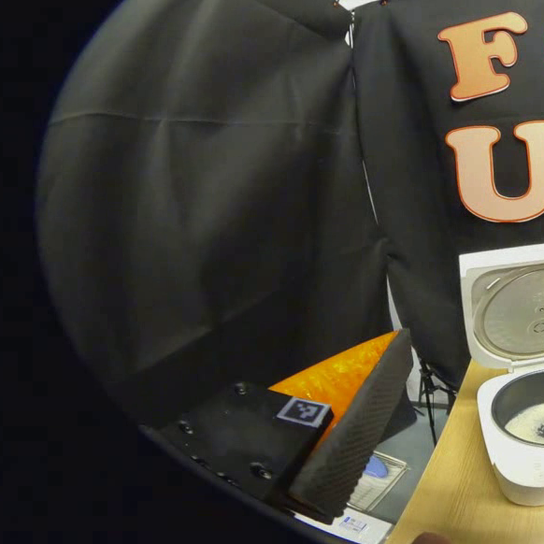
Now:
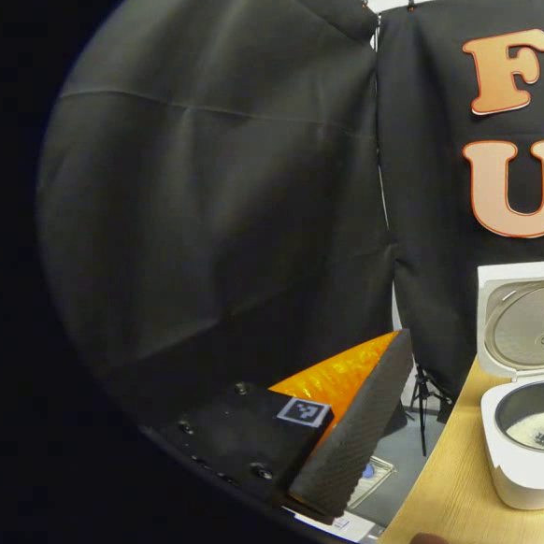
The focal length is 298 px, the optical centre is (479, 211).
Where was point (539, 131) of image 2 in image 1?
[521, 113]
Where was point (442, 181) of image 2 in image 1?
[427, 171]
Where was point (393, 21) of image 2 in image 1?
[366, 16]
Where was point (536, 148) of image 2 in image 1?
[519, 130]
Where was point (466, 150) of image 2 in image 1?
[449, 137]
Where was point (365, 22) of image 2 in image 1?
[337, 20]
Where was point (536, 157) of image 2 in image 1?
[520, 139]
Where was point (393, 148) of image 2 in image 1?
[375, 141]
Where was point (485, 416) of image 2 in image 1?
[481, 411]
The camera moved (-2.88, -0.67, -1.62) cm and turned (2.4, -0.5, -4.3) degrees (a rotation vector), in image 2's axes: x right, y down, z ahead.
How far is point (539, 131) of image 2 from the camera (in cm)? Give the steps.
Same point in image 1: (521, 113)
Lens distortion: too large to triangulate
Depth by eye ≈ 85.2 cm
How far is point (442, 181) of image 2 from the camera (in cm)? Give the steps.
Same point in image 1: (427, 171)
Lens distortion: too large to triangulate
Depth by eye ≈ 95.8 cm
